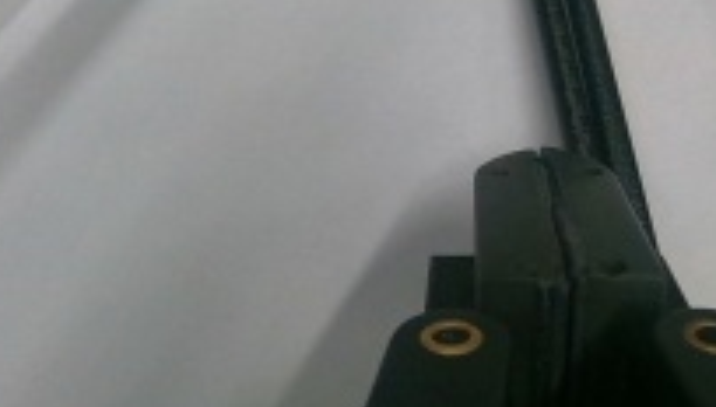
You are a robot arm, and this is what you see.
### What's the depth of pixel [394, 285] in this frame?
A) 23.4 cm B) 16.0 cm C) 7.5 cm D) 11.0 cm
D

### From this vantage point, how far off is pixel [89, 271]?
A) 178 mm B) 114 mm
B

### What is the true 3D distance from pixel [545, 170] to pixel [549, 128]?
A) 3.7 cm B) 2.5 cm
B

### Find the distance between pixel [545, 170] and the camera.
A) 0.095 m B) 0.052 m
A

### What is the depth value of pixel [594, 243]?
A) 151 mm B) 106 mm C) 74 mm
C

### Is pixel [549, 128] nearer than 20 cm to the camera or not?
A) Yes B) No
A

